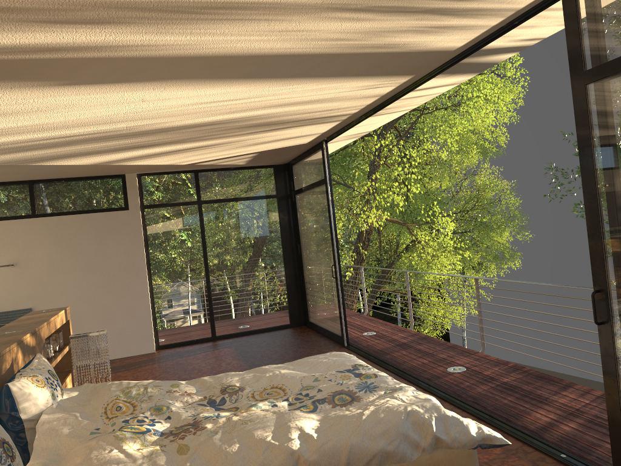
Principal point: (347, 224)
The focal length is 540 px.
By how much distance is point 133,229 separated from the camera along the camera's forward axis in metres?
7.35

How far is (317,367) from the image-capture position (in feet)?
11.0

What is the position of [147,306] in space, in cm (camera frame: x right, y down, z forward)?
(-275, 112, 737)

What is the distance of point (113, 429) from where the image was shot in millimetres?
2434

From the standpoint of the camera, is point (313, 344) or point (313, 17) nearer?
point (313, 17)

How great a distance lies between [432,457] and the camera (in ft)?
7.23

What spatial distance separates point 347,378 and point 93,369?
7.04 ft

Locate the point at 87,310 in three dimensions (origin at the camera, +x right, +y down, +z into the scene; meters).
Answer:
(-3.46, 1.14, 7.12)

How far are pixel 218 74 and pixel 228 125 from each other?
1393mm

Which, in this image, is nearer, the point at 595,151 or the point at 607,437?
the point at 595,151

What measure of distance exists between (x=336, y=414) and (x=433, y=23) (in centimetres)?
194

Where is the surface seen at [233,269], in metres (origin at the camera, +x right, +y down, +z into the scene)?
(-1.68, 0.66, 7.88)

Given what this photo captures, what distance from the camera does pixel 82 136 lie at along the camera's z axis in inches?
123

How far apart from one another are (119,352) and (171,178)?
2.48m

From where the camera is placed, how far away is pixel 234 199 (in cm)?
792

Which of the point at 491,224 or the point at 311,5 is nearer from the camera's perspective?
the point at 311,5

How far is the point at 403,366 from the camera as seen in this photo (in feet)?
17.3

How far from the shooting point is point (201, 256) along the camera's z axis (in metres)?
7.74

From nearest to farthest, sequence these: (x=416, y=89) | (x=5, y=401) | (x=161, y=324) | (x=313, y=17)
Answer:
(x=313, y=17), (x=5, y=401), (x=416, y=89), (x=161, y=324)

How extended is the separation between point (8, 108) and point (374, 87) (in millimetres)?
2385

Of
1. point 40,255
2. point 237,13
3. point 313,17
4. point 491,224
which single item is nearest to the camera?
point 237,13

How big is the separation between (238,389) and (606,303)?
6.45 feet

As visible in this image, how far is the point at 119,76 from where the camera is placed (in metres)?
2.23
